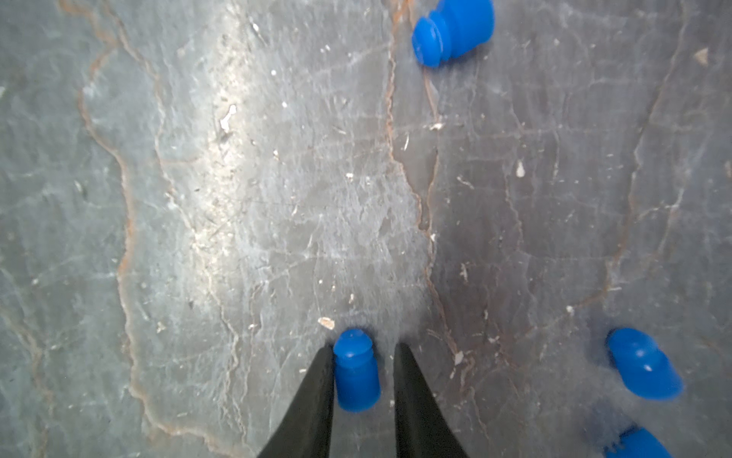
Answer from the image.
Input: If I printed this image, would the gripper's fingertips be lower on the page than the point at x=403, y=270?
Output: Yes
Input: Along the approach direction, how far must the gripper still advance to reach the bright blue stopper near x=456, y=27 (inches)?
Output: 1.1 in
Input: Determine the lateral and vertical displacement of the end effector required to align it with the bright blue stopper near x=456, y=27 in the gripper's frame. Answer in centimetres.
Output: Right 2.7 cm, up 10.2 cm
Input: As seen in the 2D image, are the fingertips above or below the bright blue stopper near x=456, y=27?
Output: Below
